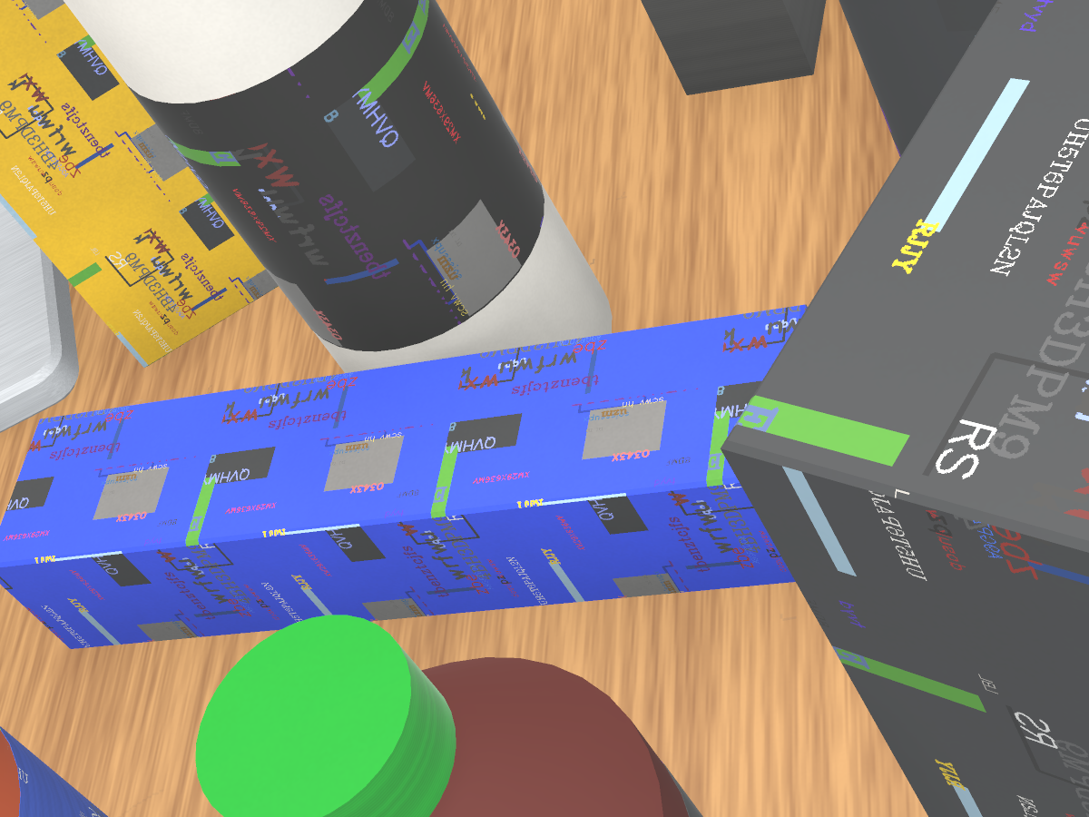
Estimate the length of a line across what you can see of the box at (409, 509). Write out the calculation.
Physical size ~ 5.3 cm
Endpoints: (396, 366), (419, 615)
Size in the image = sqrt((419 - 396)**2 + (615 - 366)**2) = 250 px
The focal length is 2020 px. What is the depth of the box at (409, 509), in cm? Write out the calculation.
Distance from the camera = focal length * physical size / size in the image = 2020 * 5.3 / 250 = 42.8 cm
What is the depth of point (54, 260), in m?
0.490
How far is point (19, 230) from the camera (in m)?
0.561
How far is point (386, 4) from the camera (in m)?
0.379
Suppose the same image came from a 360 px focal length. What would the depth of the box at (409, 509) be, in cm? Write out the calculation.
Distance from the camera = focal length * physical size / size in the image = 360 * 5.3 / 250 = 7.6 cm
